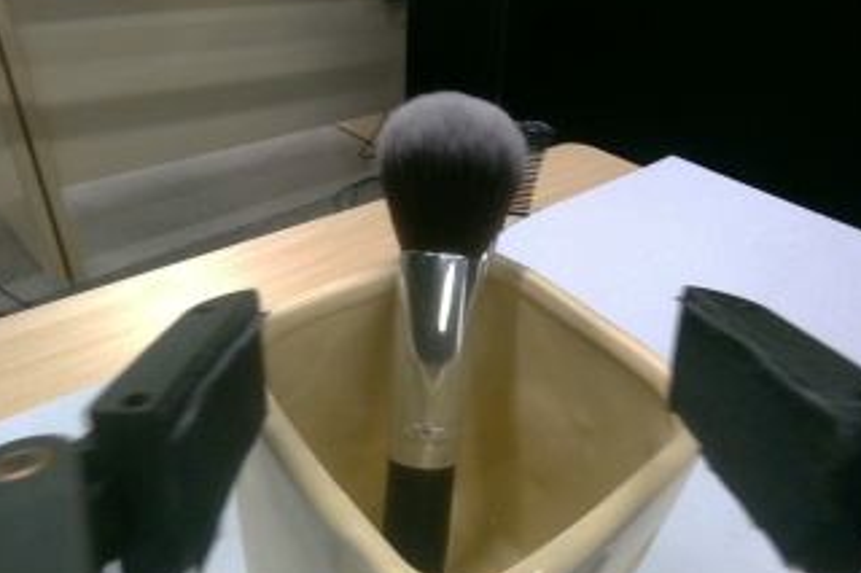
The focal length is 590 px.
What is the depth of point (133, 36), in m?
1.18
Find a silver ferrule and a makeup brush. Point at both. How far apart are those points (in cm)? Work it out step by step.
Silver ferrule: at (442, 278), depth: about 13.2 cm
Makeup brush: at (453, 143), depth: about 12.8 cm
Offset in the image plane: about 3.0 cm
Depth offset = 13.2 - 12.8 = 0.4 cm
Straight-line distance = sqrt(offset in the image plane^2 + depth offset^2) = sqrt(3.0^2 + 0.4^2) = 3.0 cm
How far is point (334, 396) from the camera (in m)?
0.15
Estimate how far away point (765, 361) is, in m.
0.07
